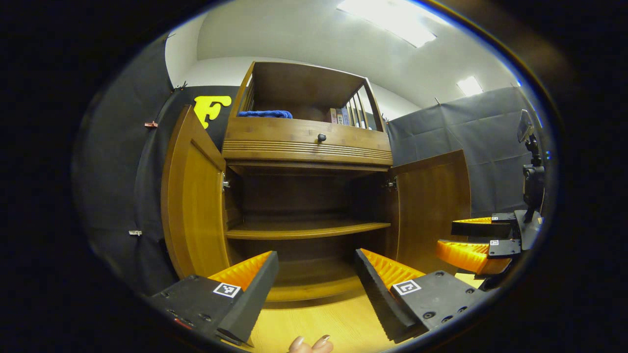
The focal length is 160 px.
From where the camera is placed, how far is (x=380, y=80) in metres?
1.76

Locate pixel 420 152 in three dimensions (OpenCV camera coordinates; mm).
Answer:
(905, -249, 1087)

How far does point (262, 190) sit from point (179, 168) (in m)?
0.61

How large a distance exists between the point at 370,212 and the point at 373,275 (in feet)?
1.91

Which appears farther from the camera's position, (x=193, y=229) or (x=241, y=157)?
(x=241, y=157)

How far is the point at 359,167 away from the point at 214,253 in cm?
48.0

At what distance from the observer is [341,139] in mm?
480

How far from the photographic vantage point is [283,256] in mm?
699

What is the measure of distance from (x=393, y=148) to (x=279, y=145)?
1262mm

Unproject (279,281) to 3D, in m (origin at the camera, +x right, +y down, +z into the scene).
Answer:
(-0.137, 0.480, 0.505)

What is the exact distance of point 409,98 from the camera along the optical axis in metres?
2.04

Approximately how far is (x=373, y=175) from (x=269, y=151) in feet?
1.40

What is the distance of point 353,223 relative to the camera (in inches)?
22.08

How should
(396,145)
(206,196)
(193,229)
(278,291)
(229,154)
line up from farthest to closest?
(396,145), (278,291), (229,154), (206,196), (193,229)

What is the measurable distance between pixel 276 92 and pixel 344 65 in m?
1.55

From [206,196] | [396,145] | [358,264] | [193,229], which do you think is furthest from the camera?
[396,145]

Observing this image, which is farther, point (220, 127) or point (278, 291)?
point (220, 127)

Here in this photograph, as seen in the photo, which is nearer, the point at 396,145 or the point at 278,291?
the point at 278,291

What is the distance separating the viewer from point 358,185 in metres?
0.73

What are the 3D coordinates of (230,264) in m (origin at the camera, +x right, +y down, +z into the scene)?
(-0.223, 0.264, 0.323)

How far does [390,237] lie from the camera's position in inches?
19.14

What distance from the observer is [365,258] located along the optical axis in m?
0.12

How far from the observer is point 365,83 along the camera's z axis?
657 mm
